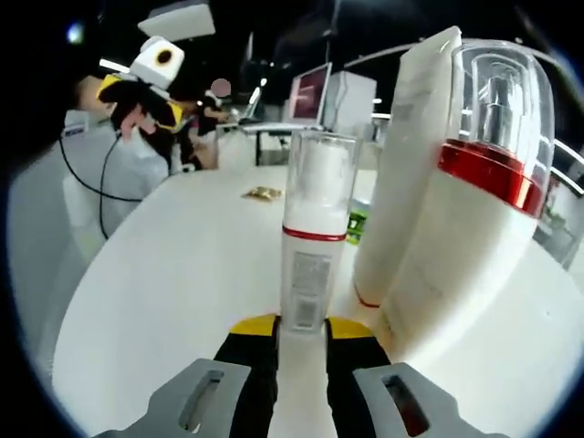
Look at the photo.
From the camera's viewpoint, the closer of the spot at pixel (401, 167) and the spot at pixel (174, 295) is the spot at pixel (401, 167).
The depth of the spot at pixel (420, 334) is 5.6 centimetres.
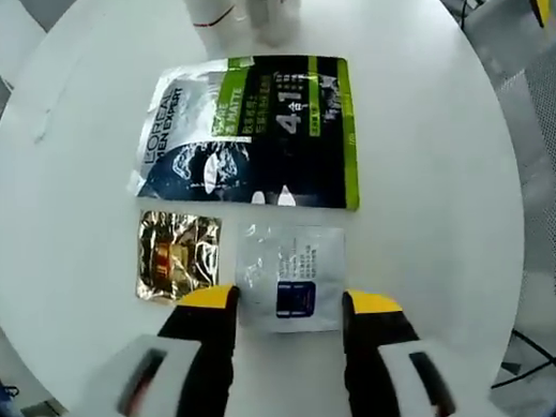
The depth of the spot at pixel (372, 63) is 14.7 centimetres.
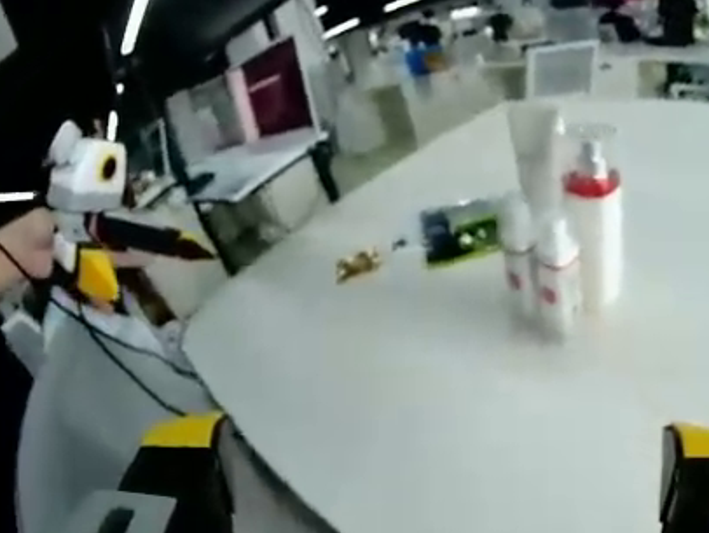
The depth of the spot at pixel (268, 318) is 49.7 centimetres.
